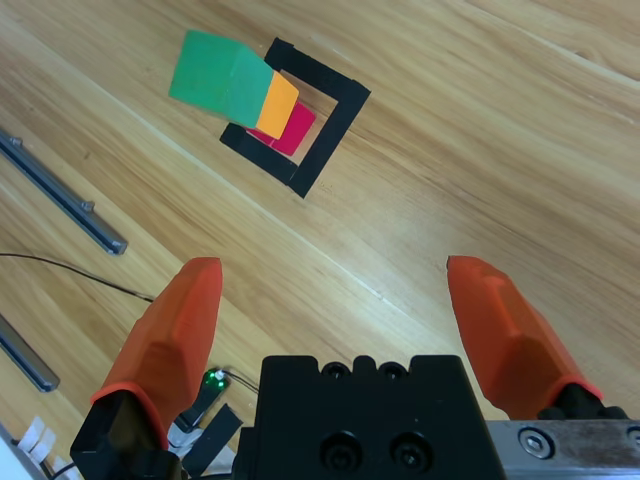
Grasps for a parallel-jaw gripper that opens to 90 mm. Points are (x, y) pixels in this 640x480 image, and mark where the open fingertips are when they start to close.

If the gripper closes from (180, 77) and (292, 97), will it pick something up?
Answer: Yes

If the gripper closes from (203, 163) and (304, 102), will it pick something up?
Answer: No

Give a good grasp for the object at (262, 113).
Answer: [[187, 120], [284, 55]]

